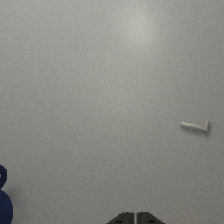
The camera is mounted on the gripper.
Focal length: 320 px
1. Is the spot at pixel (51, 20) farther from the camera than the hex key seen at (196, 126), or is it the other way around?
spot at pixel (51, 20)
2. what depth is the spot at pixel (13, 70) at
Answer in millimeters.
608
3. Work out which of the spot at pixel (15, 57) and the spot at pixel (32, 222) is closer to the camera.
spot at pixel (32, 222)
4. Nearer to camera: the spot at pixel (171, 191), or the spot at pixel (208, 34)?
spot at pixel (171, 191)
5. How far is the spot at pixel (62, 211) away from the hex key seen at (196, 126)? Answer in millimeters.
237
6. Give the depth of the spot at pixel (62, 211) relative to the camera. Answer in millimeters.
485
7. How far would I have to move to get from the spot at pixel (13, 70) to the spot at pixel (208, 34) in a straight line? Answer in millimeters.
355
